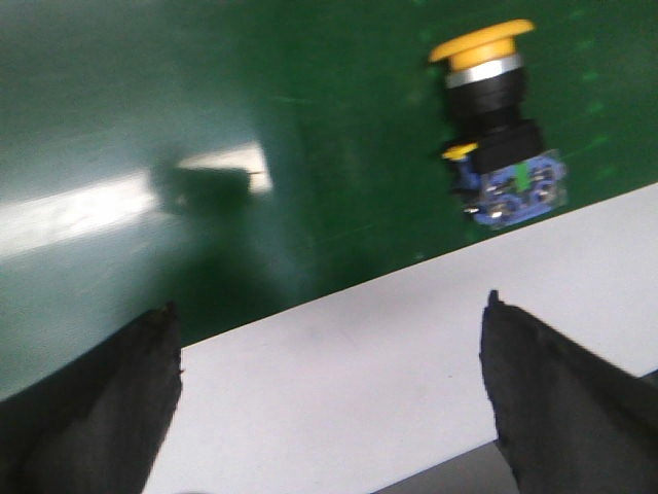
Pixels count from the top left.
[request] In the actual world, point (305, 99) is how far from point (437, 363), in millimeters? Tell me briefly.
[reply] Straight-line distance, point (305, 99) to point (437, 363): 178 mm.
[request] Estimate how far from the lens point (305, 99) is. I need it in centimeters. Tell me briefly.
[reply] Relative to the camera, point (305, 99) sits at a depth of 20.8 cm.
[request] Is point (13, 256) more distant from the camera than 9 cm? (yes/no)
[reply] Yes
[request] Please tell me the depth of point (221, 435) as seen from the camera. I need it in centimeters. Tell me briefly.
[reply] The estimated depth of point (221, 435) from the camera is 27.5 cm.
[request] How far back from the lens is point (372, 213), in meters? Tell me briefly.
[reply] In camera coordinates, point (372, 213) has a depth of 0.219 m.
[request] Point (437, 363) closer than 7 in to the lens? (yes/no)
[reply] No
